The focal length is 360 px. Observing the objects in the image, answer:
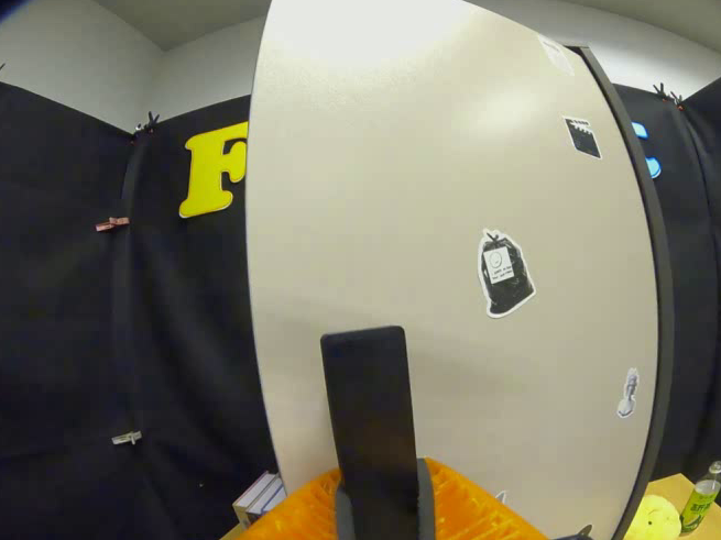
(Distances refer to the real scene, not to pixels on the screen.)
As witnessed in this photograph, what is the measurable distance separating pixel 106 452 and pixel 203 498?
0.308m

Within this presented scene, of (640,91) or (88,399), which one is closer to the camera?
(88,399)

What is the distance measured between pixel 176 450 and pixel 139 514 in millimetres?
265

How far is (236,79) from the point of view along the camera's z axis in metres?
0.917

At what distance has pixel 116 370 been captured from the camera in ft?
2.439

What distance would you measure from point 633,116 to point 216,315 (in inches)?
52.50

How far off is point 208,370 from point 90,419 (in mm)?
361

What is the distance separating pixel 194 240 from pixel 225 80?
59.9cm

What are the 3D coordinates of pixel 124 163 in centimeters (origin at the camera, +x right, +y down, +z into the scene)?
(-71.4, -39.2, 88.1)

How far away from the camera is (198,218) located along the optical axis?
848 millimetres

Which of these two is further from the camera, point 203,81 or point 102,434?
point 203,81

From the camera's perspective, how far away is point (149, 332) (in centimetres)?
81.1

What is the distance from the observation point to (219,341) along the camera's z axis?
0.799 meters

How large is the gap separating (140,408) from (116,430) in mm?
102

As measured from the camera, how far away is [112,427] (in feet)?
2.191

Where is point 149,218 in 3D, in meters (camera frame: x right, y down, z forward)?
(-0.584, -0.180, 0.871)

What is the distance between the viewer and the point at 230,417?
2.506ft

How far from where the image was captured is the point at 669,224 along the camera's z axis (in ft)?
2.369

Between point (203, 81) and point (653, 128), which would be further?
point (203, 81)

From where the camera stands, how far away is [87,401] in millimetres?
628

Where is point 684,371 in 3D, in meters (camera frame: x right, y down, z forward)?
(0.932, 0.302, 0.687)
